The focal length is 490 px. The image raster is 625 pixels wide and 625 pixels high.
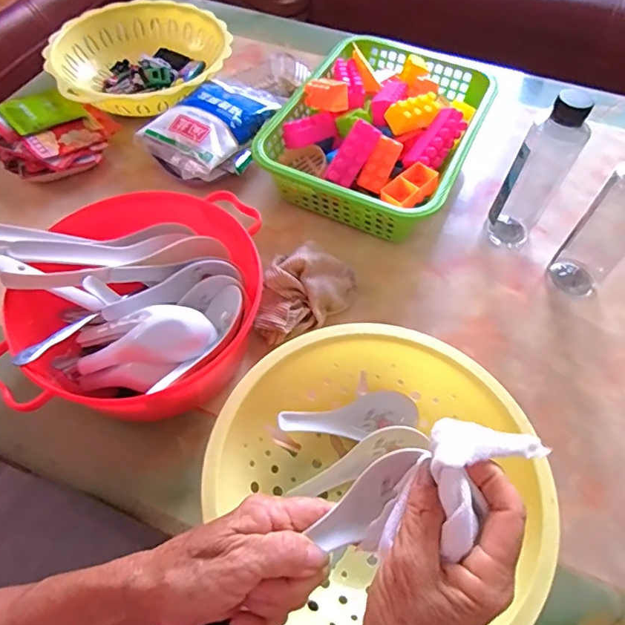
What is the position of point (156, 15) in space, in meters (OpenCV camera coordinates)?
(-0.249, -0.472, 0.762)

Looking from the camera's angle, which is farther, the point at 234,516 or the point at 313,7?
the point at 313,7

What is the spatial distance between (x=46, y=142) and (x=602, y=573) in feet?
2.339

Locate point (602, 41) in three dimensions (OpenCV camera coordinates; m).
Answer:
(0.639, -0.599, 1.081)

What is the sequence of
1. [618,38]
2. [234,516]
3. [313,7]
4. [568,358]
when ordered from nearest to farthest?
[234,516] < [568,358] < [618,38] < [313,7]

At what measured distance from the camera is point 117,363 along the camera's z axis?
16.60 inches

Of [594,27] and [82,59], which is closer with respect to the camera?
[82,59]

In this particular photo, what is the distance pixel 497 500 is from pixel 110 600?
0.218m

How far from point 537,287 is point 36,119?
0.632 metres

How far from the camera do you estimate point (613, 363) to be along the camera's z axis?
1.628 ft

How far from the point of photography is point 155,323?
1.330ft

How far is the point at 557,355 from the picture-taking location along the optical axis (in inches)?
19.72

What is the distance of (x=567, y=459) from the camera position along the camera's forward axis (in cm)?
45.0

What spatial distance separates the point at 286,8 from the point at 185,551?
1.346m

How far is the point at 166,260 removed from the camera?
46.1 cm

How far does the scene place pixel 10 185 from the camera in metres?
0.603

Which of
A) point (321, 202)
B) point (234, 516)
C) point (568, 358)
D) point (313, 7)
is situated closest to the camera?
point (234, 516)

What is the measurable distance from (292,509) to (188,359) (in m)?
0.169

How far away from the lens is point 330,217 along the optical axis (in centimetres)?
57.9

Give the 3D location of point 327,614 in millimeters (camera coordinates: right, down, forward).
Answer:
(11, 216, 365)

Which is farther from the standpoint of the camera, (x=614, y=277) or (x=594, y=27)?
(x=594, y=27)

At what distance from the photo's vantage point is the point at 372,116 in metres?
0.589

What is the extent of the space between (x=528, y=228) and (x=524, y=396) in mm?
219
